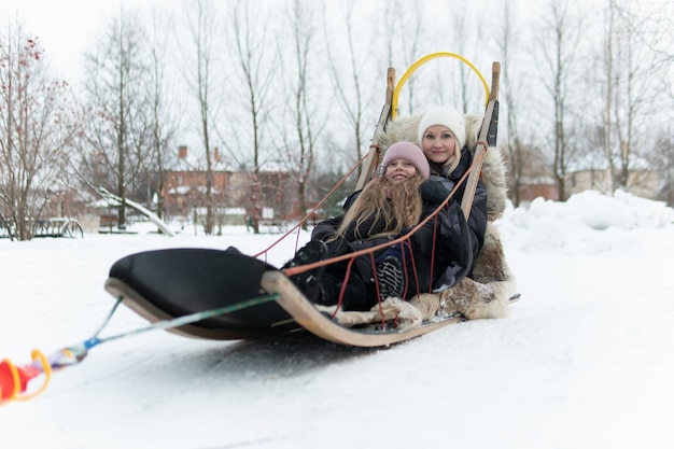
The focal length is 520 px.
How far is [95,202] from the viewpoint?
1866 cm

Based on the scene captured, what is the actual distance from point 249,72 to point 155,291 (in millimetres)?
15628

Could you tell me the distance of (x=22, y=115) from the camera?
25.9ft

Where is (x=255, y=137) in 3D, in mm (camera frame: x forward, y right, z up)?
(16859, -2647, 2839)

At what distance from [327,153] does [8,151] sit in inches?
572

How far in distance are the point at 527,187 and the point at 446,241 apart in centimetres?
2882

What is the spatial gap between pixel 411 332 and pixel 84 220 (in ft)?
55.3

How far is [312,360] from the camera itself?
7.19 feet

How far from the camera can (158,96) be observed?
15.3 metres

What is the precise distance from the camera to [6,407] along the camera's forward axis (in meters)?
1.67

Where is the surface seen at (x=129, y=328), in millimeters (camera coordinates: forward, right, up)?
(2973, -1190, -600)

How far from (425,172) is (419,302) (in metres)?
1.00

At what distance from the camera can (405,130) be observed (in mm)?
4031

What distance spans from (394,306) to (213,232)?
13.2m

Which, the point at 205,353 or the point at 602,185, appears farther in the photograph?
the point at 602,185

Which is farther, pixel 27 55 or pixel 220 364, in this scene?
pixel 27 55

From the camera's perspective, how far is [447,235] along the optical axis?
2.87m

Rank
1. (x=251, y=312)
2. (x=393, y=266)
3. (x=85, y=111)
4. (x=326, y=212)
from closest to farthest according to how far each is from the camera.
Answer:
(x=251, y=312)
(x=393, y=266)
(x=85, y=111)
(x=326, y=212)

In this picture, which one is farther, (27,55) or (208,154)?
(208,154)

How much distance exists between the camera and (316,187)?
70.5 feet

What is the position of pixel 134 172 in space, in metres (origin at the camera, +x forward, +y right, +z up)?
(15.17, -5.95, 1.51)

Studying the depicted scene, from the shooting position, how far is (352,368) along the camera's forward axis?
6.69 ft

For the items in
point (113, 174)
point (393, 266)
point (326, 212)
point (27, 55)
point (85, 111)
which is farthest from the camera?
point (326, 212)
